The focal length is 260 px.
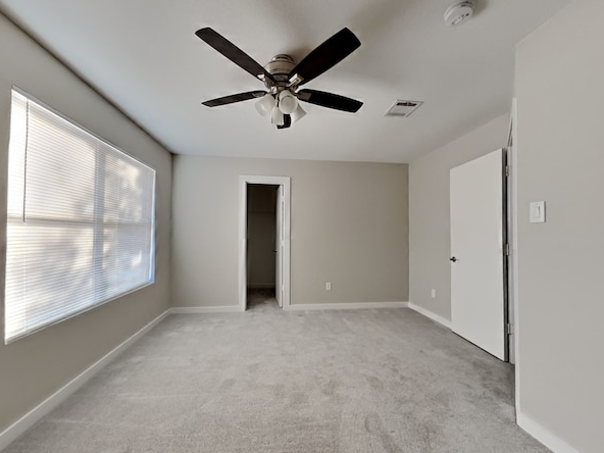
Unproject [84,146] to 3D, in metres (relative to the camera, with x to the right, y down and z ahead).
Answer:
(-1.72, -0.63, 2.04)

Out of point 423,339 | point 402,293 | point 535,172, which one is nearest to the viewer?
point 535,172

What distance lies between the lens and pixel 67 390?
1.80 meters

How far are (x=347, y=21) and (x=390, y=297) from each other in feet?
12.7

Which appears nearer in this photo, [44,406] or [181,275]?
[44,406]

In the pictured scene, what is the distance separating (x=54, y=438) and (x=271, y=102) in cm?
242

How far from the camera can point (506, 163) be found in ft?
8.53

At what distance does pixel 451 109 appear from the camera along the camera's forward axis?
2.52 m

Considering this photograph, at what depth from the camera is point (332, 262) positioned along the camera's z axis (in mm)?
4238

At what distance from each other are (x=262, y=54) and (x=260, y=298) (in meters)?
4.10

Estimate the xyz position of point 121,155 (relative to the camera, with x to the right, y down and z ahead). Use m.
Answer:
(-1.80, -0.70, 2.58)

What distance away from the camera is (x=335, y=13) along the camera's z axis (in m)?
1.42

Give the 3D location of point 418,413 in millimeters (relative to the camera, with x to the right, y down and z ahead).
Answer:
(763, 1231, 1689)

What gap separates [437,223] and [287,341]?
2579mm

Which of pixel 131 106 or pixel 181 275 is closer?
pixel 131 106

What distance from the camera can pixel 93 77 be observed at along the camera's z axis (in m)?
1.98

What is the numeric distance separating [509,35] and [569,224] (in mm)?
1148

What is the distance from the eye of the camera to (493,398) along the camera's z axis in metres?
1.86

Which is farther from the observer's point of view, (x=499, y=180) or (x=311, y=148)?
(x=311, y=148)

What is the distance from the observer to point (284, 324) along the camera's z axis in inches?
133

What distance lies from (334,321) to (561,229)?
2655mm

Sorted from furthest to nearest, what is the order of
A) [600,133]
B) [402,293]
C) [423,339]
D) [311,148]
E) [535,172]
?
[402,293]
[311,148]
[423,339]
[535,172]
[600,133]

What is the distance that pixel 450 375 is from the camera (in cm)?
216
